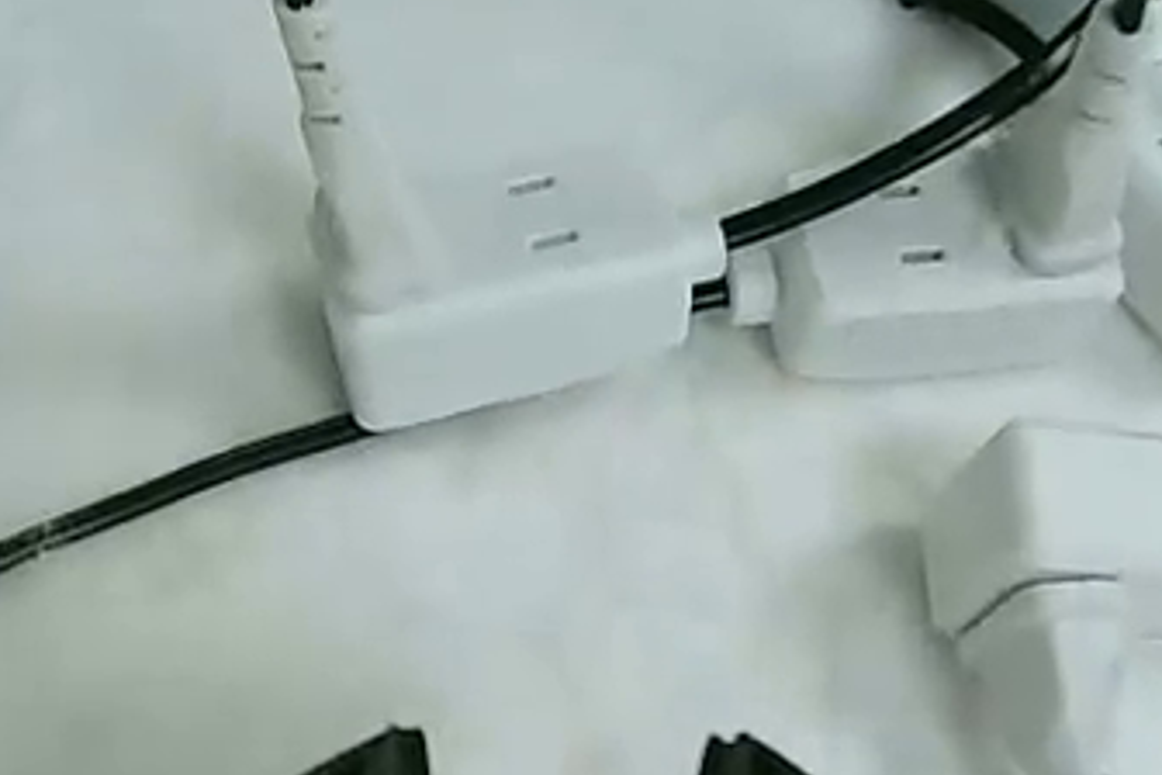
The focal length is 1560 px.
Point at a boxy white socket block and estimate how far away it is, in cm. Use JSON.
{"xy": [558, 271], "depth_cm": 21.7}
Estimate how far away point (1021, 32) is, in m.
0.28
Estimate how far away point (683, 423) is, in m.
0.23
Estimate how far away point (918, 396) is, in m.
0.24
